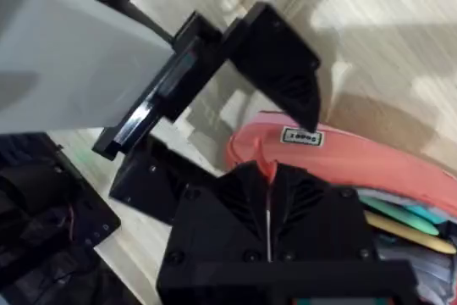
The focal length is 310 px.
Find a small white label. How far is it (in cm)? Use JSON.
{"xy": [295, 135], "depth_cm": 26.9}
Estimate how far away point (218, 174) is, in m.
0.34
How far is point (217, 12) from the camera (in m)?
0.29
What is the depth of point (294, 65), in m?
0.20
